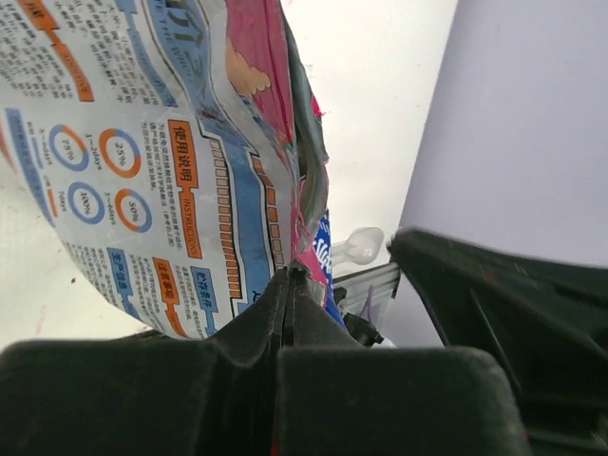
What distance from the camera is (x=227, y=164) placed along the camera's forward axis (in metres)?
0.164

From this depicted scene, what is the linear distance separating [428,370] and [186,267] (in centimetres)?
17.9

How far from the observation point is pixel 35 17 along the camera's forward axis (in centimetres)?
14.4

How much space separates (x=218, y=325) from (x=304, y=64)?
1.210ft

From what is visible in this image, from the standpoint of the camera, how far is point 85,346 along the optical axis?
0.034 m

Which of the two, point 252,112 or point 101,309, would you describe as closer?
point 252,112

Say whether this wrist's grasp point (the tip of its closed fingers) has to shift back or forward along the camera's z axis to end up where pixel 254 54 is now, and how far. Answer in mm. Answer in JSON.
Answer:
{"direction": "back", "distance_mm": 27}

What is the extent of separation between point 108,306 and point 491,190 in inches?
25.59

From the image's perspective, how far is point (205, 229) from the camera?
18.2cm

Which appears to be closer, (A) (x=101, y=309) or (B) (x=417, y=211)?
(A) (x=101, y=309)

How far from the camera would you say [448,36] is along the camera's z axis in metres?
0.695

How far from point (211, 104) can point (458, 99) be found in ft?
2.248

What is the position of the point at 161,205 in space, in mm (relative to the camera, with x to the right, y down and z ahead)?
(-71, -13, 182)

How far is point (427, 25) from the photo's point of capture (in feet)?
2.040

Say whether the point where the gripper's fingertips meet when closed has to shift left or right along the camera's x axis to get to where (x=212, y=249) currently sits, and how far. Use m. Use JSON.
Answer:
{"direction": "left", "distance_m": 0.041}

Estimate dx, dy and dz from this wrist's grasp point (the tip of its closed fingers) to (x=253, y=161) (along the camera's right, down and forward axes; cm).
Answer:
(-1.6, -4.9, 0.9)

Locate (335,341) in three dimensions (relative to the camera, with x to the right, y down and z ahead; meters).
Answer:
(0.006, 0.023, 0.080)

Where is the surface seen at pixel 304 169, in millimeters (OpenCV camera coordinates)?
(-1, -23, 137)

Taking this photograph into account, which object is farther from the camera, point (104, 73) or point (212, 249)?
point (212, 249)

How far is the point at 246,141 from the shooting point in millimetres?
152

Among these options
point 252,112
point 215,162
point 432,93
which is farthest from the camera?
point 432,93

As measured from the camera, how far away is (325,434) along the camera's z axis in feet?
0.097

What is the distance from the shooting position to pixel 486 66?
0.670 metres

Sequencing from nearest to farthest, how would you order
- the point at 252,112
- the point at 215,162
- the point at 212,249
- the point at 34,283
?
the point at 252,112 → the point at 215,162 → the point at 212,249 → the point at 34,283

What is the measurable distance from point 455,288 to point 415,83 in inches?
23.35

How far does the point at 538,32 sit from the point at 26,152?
2.422 feet

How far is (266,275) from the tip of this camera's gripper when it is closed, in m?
0.041
